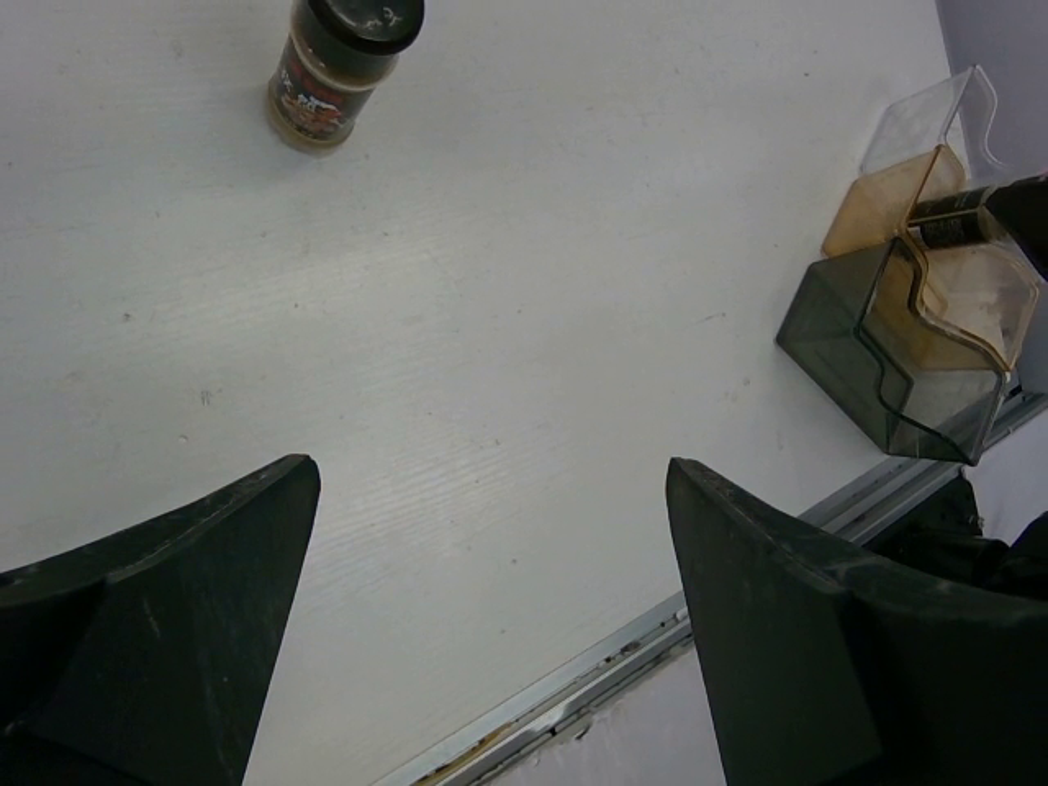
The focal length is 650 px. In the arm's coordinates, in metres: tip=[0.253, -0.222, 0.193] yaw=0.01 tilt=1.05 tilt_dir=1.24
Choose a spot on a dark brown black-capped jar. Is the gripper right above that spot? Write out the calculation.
Dark brown black-capped jar: pixel (344, 45)
Going straight down, the gripper lands at: (317, 458)
Gap right in the image ≈ -0.018 m (as if seen from straight overhead; perspective puts the point's pixel right of the landing spot)
Gap up in the image ≈ 0.139 m
Image right, in the arm's axes = (cos(yaw), sin(yaw)) = (cos(0.01), sin(0.01)) = (1.000, 0.010)
Image up, in the arm's axes = (-sin(yaw), cos(yaw)) = (-0.010, 1.000)
Move = gap right × image right + gap up × image up = -0.018 × (1.000, 0.010) + 0.139 × (-0.010, 1.000) = (-0.019, 0.139) m
Goal = tip + move = (0.253, -0.222) + (-0.019, 0.139) = (0.234, -0.083) m
Length of the move = √((-0.019)² + 0.139²) = 0.140 m
Lined up (within 0.02 m)? 0.140 ≥ 0.02, so no
